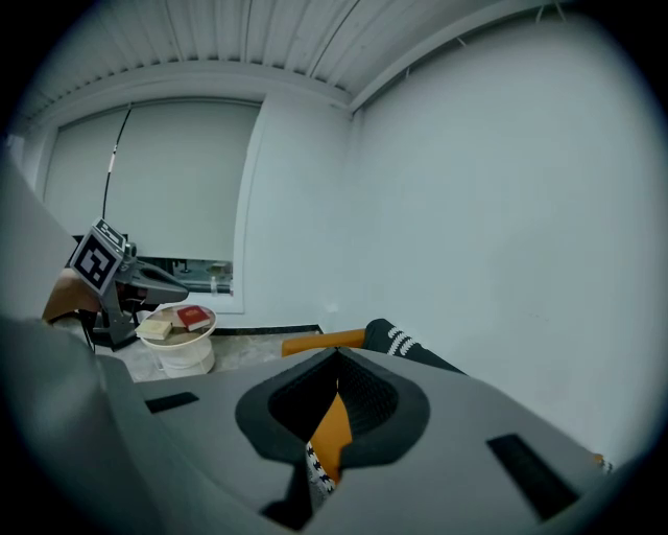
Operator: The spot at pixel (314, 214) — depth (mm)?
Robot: 1468 mm.
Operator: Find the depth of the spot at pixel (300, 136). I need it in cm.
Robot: 125.4 cm.
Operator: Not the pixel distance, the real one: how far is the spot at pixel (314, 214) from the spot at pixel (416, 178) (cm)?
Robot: 95.0 cm.
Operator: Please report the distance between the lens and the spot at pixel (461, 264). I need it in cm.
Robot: 61.1 cm.
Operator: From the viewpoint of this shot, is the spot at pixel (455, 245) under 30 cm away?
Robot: No.
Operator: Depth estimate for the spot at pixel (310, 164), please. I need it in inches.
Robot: 53.2 in.
